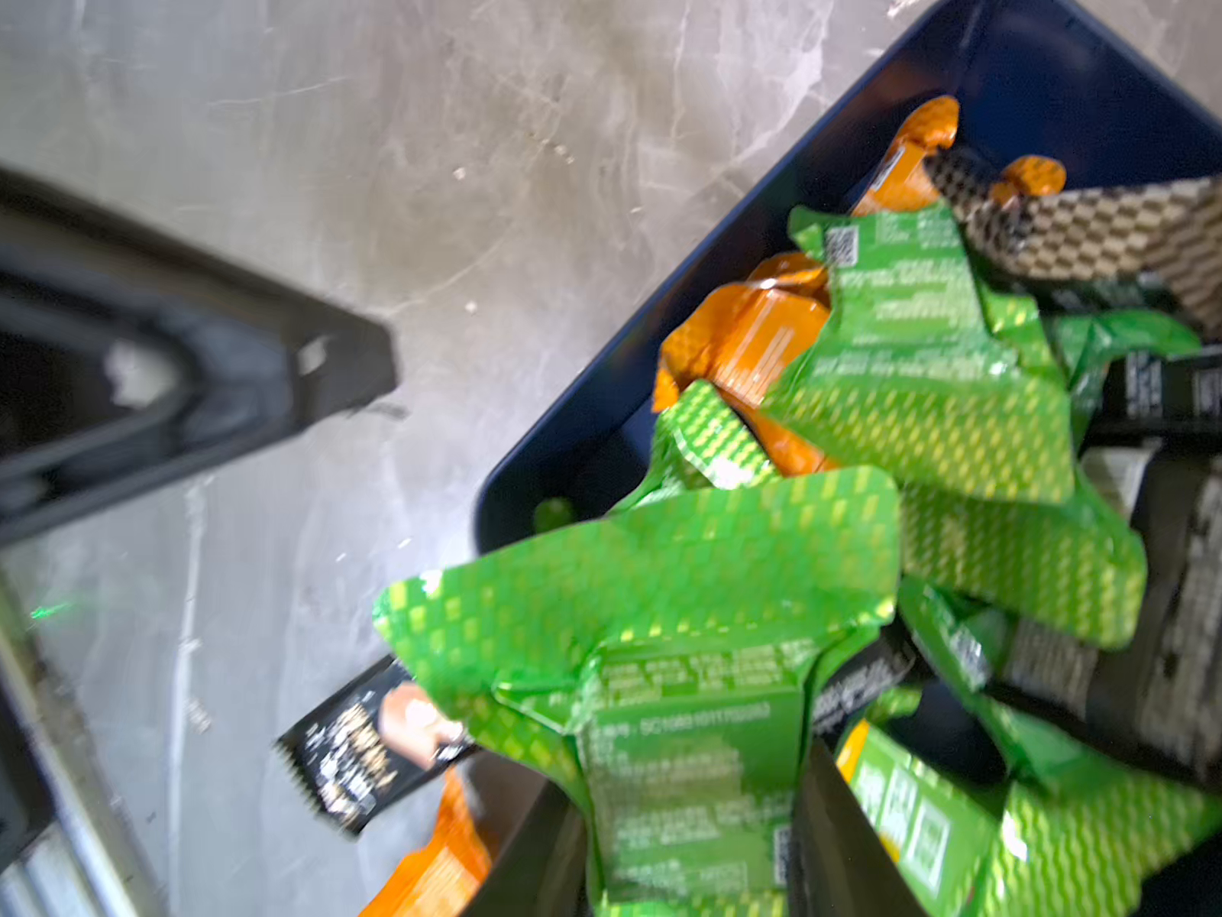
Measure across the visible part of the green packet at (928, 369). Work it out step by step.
Physical span ≈ 6.6 cm
Opposite edges: (912, 481), (951, 214)
Apparent span = √((951 − 912)² + (481 − 214)²) = 270 px
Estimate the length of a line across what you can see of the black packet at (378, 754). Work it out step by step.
Physical span ≈ 4.4 cm
Opposite edges: (333, 694), (408, 794)
Apparent span = √((408 − 333)² + (794 − 694)²) = 125 px
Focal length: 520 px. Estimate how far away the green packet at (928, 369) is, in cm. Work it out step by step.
Distance = focal length × physical span / apparent span = 520 × 6.6 / 270 = 12.7 cm
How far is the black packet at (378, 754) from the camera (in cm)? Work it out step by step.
Distance = focal length × physical span / apparent span = 520 × 4.4 / 125 = 18.3 cm
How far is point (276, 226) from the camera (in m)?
0.224
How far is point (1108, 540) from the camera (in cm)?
11.4
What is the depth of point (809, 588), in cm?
7.3
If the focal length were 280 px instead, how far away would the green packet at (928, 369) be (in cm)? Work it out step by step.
Distance = focal length × physical span / apparent span = 280 × 6.6 / 270 = 6.8 cm
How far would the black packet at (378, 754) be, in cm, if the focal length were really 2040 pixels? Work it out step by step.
Distance = focal length × physical span / apparent span = 2040 × 4.4 / 125 = 71.8 cm
